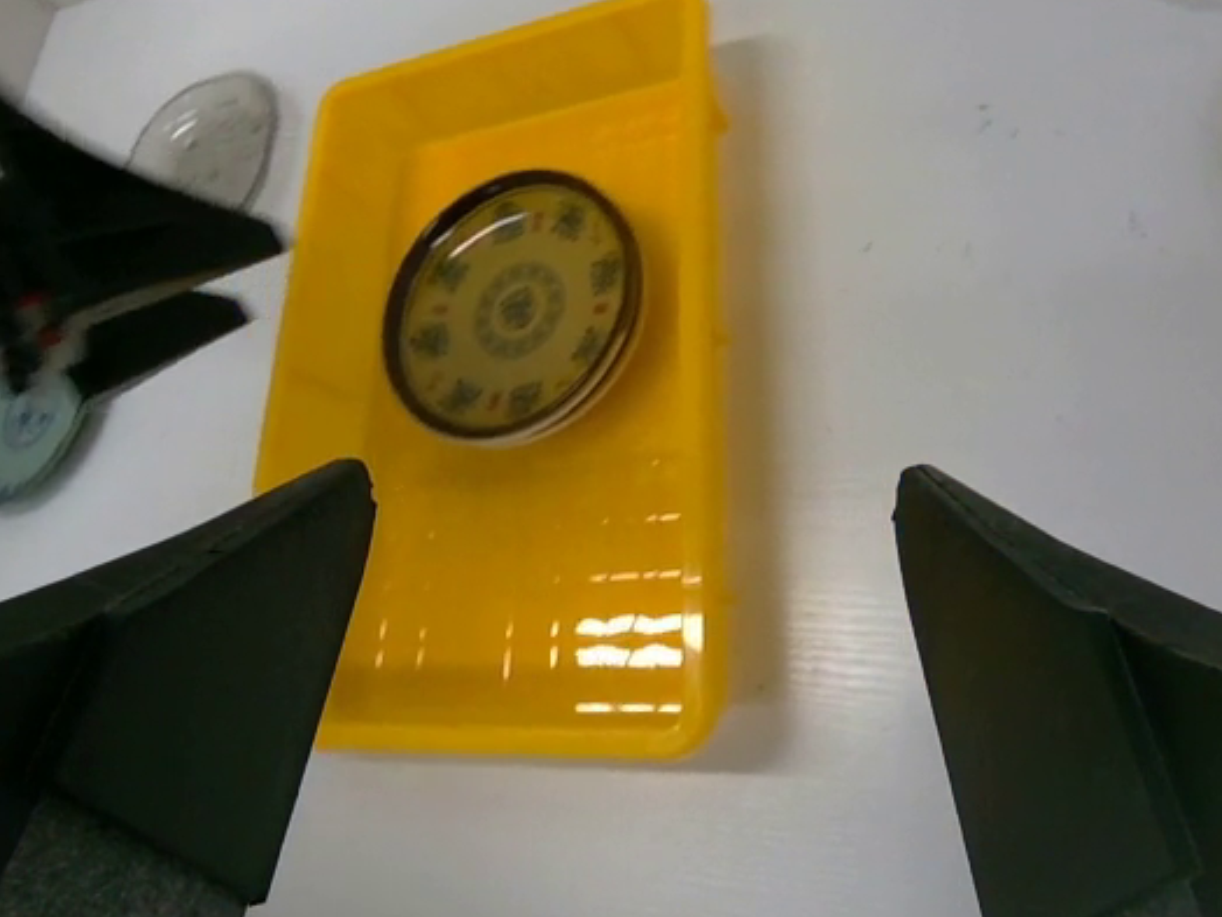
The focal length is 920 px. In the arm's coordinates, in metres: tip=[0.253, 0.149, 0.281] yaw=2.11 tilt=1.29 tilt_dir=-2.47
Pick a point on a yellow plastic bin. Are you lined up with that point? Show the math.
Yellow plastic bin: pixel (542, 603)
Spot straight below the gripper: (922, 643)
Offset right in the image ≈ -0.177 m
Offset up in the image ≈ 0.024 m
Image right, in the arm's axes = (cos(yaw), sin(yaw)) = (cos(2.11), sin(2.11)) = (-0.513, 0.858)
Image up, in the arm's axes = (-sin(yaw), cos(yaw)) = (-0.858, -0.513)
Move = offset right * image right + offset up * image up = -0.177 * (-0.513, 0.858) + 0.024 * (-0.858, -0.513) = (0.070, -0.164) m
Goal = tip + move = (0.253, 0.149) + (0.070, -0.164) = (0.323, -0.015) m
Length of the move = sqrt(0.070^2 + (-0.164)^2) = 0.178 m
Lined up (within 0.02 m)? 0.178 >= 0.02, so no
